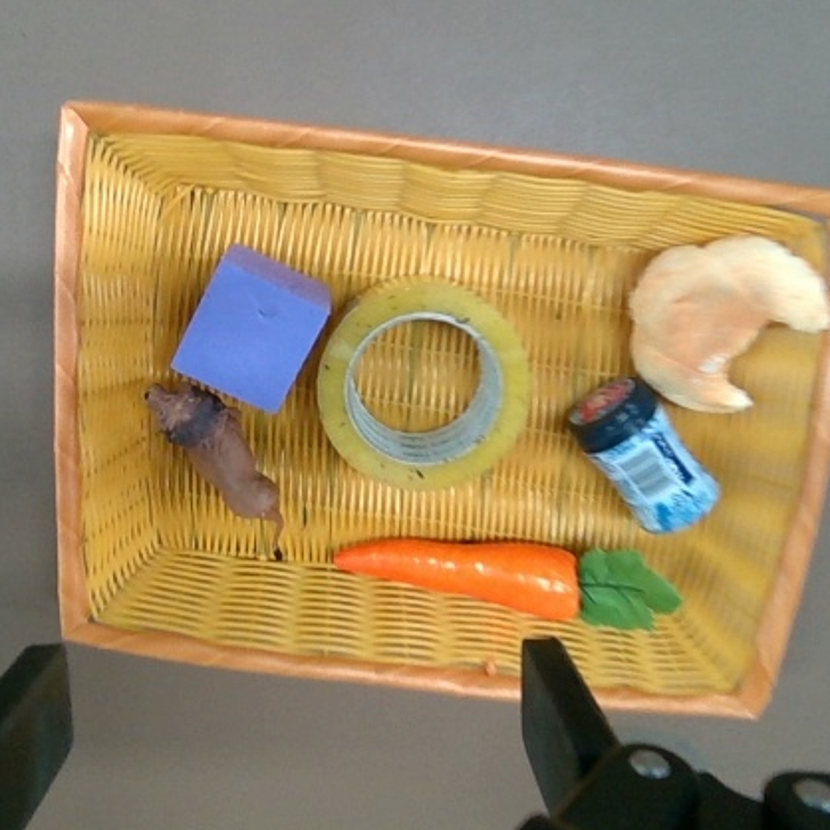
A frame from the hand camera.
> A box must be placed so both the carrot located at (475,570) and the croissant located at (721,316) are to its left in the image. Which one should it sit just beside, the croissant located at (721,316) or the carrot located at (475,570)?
The croissant
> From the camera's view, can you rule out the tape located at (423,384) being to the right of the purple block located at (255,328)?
No
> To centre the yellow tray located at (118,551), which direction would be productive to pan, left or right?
Left
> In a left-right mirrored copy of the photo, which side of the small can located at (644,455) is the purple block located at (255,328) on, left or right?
Right
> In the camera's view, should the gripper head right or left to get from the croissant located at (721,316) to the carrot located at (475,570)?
Left
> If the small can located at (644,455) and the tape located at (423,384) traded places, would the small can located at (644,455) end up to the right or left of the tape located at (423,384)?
Left
